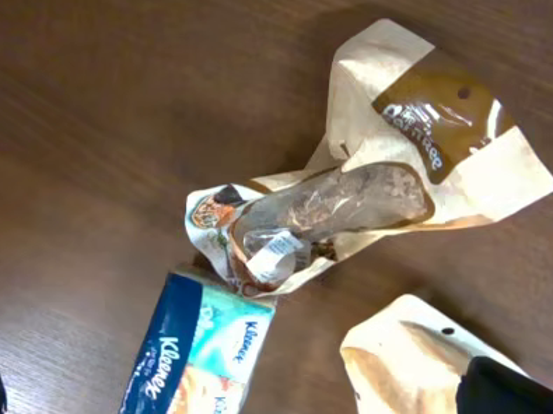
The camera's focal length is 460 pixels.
| TCP approach distance the beige snack bag at x=426, y=165 | 20.1cm |
| left or right from the fingertips to the beige snack bag at x=426, y=165 | right |
